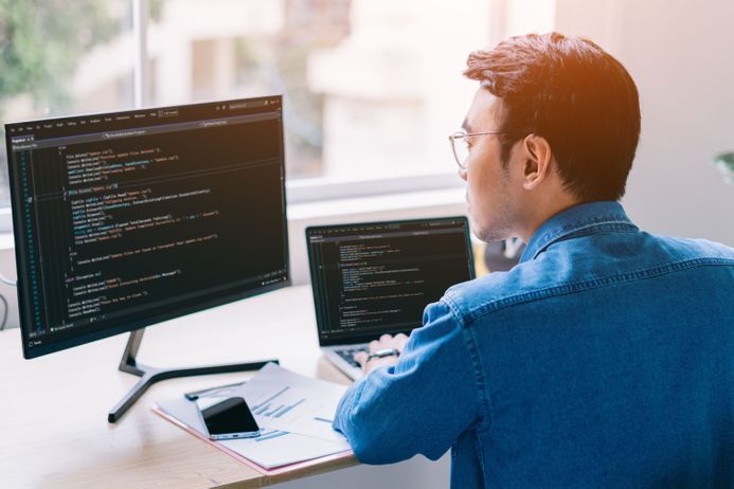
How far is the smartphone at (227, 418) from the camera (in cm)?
164.7
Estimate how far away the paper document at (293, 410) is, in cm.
173.4
